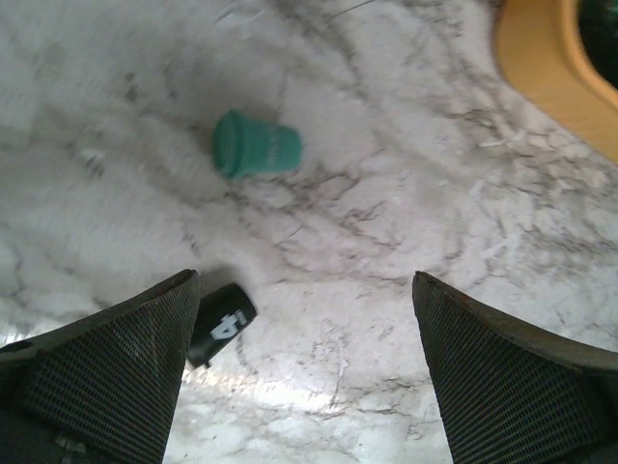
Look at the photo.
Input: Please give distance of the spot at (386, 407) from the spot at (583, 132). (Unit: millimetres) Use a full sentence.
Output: The distance separating the spot at (386, 407) and the spot at (583, 132) is roughly 264 millimetres.
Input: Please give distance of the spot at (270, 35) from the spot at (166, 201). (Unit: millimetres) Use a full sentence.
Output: The distance separating the spot at (270, 35) and the spot at (166, 201) is roughly 114 millimetres.
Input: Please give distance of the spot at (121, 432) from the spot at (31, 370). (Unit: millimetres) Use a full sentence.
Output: The distance separating the spot at (121, 432) and the spot at (31, 370) is roughly 38 millimetres.
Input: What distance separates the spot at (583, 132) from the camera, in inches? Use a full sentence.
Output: The distance between the lens and the spot at (583, 132) is 11.7 inches.
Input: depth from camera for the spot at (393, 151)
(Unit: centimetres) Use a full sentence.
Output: Seen from the camera, the spot at (393, 151) lies at a depth of 25.7 centimetres.
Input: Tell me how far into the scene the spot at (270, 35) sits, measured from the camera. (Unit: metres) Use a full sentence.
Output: From the viewpoint of this photo, the spot at (270, 35) is 0.220 metres away.
